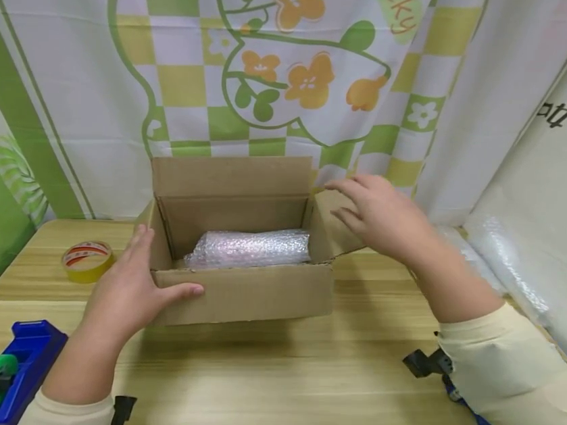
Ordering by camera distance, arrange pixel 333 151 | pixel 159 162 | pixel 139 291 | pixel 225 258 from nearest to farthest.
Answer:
pixel 139 291, pixel 159 162, pixel 225 258, pixel 333 151

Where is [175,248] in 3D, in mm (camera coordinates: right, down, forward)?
(-211, 79, 627)

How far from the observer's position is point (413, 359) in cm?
37.5

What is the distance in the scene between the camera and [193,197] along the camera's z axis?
0.554m

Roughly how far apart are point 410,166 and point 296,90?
0.964ft

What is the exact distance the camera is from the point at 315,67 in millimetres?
555

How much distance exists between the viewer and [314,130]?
24.14 inches

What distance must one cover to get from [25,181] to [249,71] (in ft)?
1.841

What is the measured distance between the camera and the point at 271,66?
525 mm

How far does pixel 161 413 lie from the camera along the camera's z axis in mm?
432

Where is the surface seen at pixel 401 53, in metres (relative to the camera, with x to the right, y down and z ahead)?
(0.180, -0.269, 0.511)

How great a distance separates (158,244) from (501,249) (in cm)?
66.3

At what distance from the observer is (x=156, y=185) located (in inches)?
20.39

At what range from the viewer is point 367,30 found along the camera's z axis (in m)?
0.505

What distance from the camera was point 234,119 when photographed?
58.4 centimetres

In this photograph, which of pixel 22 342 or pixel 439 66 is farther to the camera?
pixel 439 66

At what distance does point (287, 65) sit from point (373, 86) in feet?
0.475

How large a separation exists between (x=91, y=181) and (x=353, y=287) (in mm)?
599

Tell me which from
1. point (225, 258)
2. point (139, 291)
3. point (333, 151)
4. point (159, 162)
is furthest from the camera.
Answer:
point (333, 151)

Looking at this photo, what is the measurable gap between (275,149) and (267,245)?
221 mm

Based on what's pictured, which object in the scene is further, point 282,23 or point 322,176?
point 322,176

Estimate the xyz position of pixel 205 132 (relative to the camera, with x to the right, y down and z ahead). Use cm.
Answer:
(-14.2, -16.2, 59.2)

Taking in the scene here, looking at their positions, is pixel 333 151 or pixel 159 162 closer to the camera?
pixel 159 162
